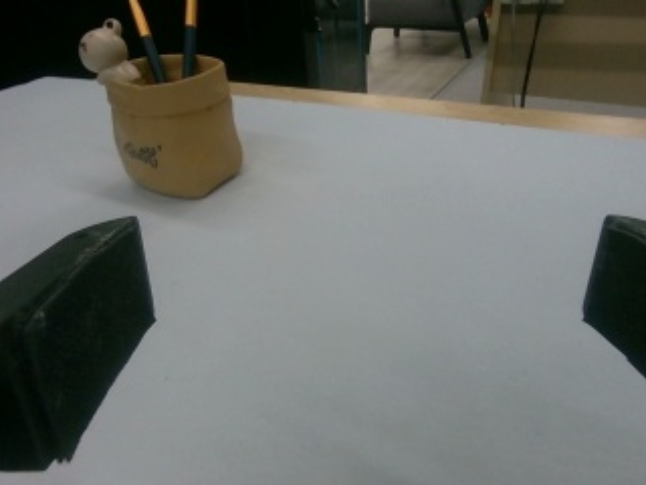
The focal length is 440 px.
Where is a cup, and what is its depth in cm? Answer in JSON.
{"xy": [178, 144], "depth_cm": 27.2}
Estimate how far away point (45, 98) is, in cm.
51.8
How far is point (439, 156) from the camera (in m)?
0.324
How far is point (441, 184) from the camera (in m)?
0.290
